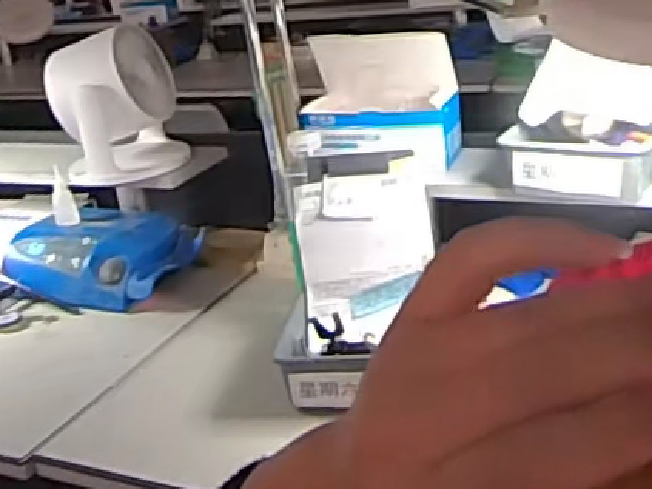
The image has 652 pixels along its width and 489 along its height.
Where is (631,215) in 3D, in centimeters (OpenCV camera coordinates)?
(39.4, -3.8, 113.1)

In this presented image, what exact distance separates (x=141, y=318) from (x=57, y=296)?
0.13 metres

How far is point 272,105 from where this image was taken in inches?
44.05

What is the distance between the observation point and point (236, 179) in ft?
4.63

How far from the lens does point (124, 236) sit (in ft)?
3.79

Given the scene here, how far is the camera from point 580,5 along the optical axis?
29.01 inches

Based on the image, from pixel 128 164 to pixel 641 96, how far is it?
67.6 centimetres

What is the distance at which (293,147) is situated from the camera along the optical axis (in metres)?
1.05

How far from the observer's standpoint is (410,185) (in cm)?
97.1

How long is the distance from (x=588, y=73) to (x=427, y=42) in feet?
0.69

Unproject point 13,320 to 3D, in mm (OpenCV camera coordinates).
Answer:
(-401, 96, 1125)

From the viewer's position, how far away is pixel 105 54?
1158 millimetres

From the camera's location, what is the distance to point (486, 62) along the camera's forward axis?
2258 mm

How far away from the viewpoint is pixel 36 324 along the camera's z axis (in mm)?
1119

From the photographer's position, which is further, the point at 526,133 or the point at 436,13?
the point at 436,13

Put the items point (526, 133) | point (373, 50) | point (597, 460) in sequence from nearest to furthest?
1. point (597, 460)
2. point (526, 133)
3. point (373, 50)

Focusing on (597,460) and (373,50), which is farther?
(373,50)

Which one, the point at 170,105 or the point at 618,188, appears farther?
the point at 170,105

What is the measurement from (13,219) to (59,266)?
25.6 centimetres

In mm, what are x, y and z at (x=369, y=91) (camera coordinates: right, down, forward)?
(57, -202, 1147)

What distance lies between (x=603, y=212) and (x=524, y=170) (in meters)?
0.22

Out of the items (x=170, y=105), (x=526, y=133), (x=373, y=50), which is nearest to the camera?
(x=526, y=133)

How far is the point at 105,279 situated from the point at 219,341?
199 millimetres
